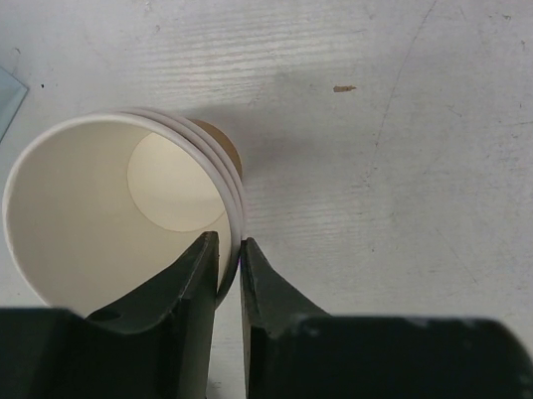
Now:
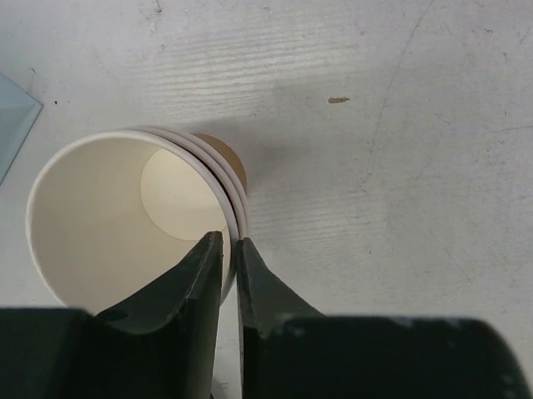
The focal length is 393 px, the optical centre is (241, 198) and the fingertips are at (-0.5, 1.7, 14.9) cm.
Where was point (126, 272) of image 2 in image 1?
[112, 267]
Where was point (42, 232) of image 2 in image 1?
[21, 224]
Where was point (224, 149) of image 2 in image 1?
[221, 138]
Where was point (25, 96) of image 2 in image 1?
[9, 79]
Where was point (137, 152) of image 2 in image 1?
[126, 137]
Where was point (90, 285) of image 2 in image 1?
[73, 285]
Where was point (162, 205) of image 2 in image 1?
[153, 196]
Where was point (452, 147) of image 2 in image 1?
[463, 141]
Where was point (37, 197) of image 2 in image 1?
[15, 184]
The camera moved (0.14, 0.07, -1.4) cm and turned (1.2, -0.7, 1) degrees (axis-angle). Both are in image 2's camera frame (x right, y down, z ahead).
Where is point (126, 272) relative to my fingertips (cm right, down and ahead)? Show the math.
Match in image 1: (112, 267)
Lens distortion: small
Corrected for the turn = (112, 267) rotated by (-1.2, 0.7, -1) degrees = (118, 277)
Disparity in x = 118 - 126 = -8 px, too small to triangulate
Depth ≈ 18.9 cm
Right of the camera = (x - centre x) * depth / focal length = (126 - 241) * 18.9 / 393 = -5.5 cm
Down from the camera = (y - centre y) * depth / focal length = (272 - 198) * 18.9 / 393 = 3.6 cm
Offset = (right, down, depth) - fingertips = (-5.5, 3.6, 18.9) - (-0.5, 1.7, 14.9) = (-5.0, 1.9, 4.0) cm
Would closing now pinch that exact spot? no
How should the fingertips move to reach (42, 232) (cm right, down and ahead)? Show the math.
Match in image 1: (21, 224)
Lens distortion: small
Corrected for the turn = (21, 224) rotated by (-1.2, 0.7, -1) degrees = (27, 236)
Disparity in x = 27 - 42 = -15 px
Pixels from centre = 27 - 241 = -214 px
Depth = (focal length * move right - pixels from centre * move ahead) / disparity = (393 * 0.14 - (-214) * (-1.4)) / (-15) = (55.02 - 299.6) / (-15) = -244.58 / (-15) = 16.3 cm
Right of the camera = (x - centre x) * depth / focal length = (42 - 241) * 16.3 / 393 = -8.3 cm
Down from the camera = (y - centre y) * depth / focal length = (232 - 198) * 16.3 / 393 = 1.4 cm
Offset = (right, down, depth) - fingertips = (-8.3, 1.4, 16.3) - (-0.5, 1.7, 14.9) = (-7.8, -0.3, 1.4) cm
Would closing now pinch that exact spot? no
